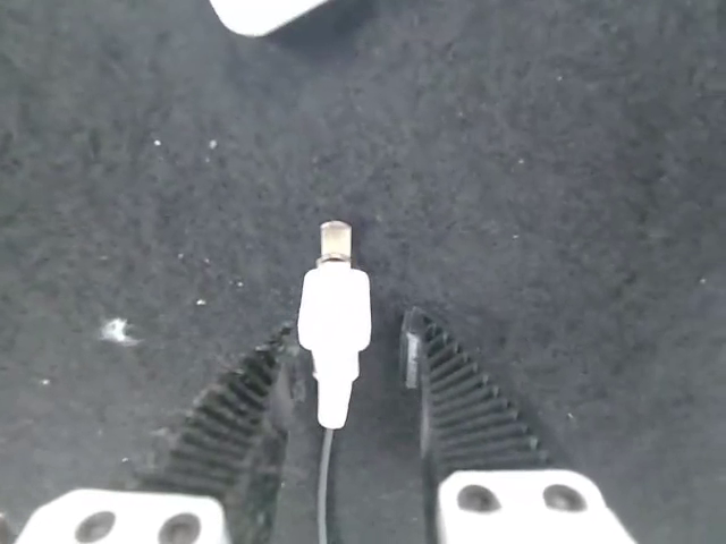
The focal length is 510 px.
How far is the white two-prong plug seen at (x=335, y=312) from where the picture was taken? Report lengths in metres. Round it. 0.11 m
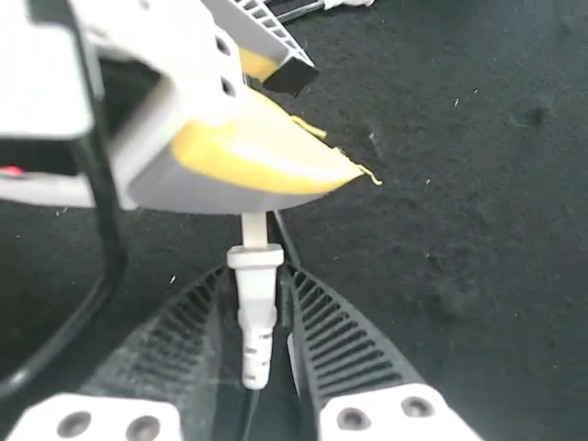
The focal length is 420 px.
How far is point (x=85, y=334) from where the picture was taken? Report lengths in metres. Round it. 0.17 m
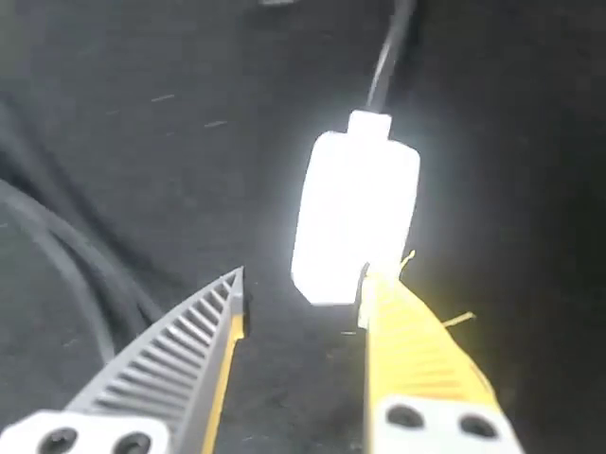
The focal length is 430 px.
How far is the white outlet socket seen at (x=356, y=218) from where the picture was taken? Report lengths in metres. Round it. 0.13 m
